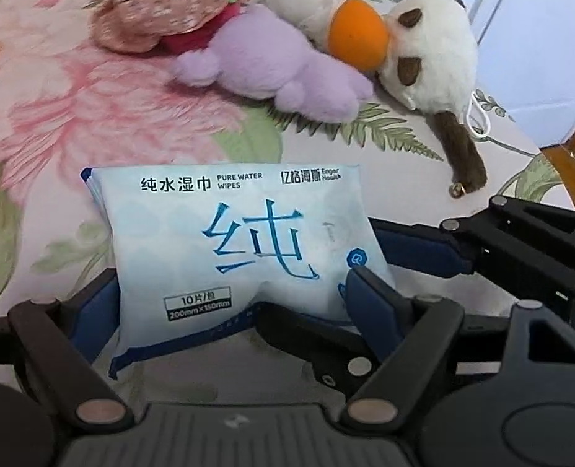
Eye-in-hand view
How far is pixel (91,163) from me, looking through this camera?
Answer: 23 cm
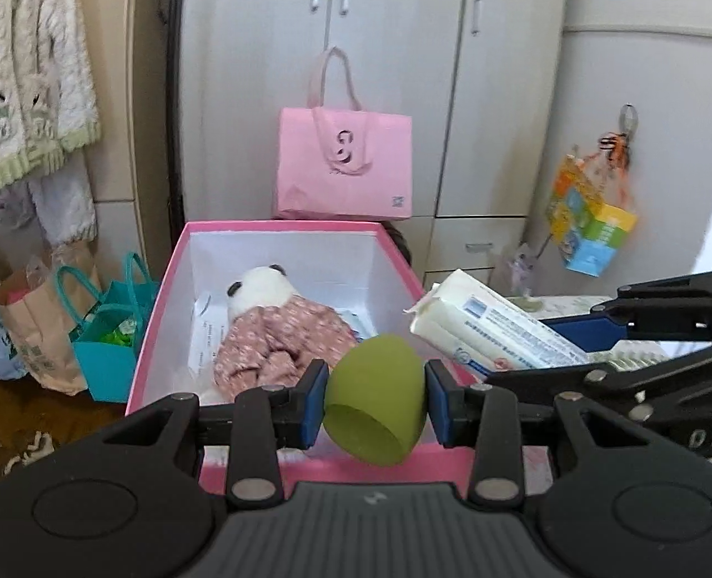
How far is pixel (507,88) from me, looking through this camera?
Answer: 102 cm
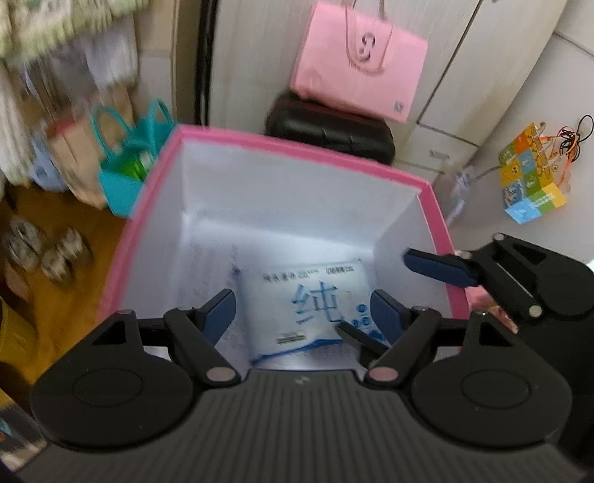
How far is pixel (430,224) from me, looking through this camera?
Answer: 21 cm
